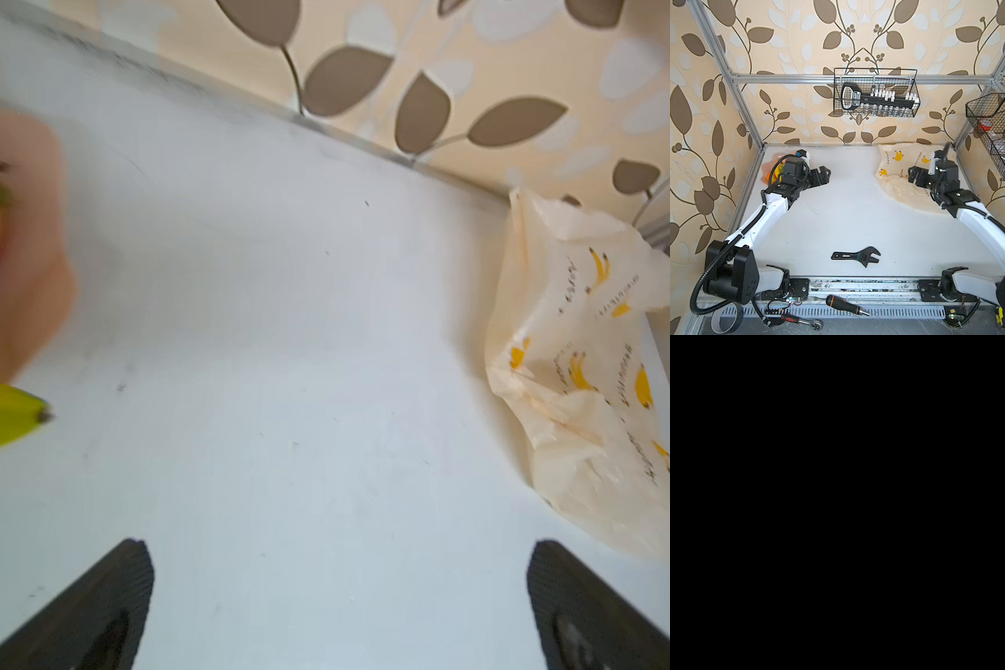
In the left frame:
<question>What forward advance puts the fingertips level with the dish @ [28, 248]? Give it in cm. Reply in plain English.</question>
<answer>Approx. 15.7 cm.</answer>
<question>Is the dish @ [28, 248] left or right of the robot hand? Reply in plain English.</question>
<answer>It's left for the dish @ [28, 248].</answer>
